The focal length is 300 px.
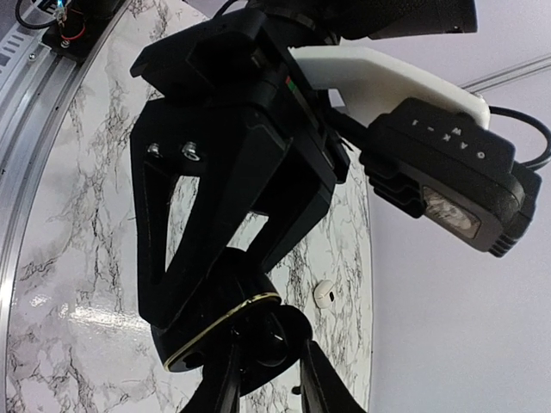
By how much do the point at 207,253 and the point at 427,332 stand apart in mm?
687

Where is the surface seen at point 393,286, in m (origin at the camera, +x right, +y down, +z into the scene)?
(0.314, 0.204, 0.679)

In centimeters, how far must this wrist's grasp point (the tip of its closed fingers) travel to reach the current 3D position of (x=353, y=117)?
9.4

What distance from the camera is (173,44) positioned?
3.51 inches

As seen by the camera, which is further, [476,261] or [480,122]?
[476,261]

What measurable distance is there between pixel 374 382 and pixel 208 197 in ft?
2.453

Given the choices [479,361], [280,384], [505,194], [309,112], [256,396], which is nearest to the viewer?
[505,194]

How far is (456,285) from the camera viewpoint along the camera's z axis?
0.570 m

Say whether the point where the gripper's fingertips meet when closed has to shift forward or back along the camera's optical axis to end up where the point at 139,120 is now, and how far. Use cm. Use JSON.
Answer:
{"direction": "forward", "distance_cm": 1.7}

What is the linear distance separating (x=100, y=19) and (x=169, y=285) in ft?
1.333

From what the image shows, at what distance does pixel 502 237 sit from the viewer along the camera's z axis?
61mm

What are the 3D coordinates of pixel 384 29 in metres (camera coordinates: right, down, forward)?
(0.056, -0.084, 0.118)

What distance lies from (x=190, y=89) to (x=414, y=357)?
0.729m

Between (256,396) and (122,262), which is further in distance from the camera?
(256,396)

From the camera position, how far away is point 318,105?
11.0 centimetres

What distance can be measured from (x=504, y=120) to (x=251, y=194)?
819mm

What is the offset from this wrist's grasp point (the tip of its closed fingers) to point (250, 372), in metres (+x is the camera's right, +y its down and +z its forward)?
(-0.008, 0.010, 0.004)

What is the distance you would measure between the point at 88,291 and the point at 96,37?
319mm

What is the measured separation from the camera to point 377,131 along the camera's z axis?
78 mm

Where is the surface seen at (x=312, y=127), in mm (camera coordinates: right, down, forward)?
(16, -28, 105)

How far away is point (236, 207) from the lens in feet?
0.294

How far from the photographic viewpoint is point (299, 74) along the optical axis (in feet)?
0.315

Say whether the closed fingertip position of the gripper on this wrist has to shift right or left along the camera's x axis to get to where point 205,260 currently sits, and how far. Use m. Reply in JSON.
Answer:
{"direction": "left", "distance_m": 0.021}

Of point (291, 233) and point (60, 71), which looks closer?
point (291, 233)

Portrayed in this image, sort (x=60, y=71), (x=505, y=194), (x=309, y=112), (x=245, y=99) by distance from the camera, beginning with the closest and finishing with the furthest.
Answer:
(x=505, y=194) < (x=245, y=99) < (x=309, y=112) < (x=60, y=71)

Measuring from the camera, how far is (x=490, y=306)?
1.637 ft

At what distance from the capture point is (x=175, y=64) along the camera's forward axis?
0.278 ft
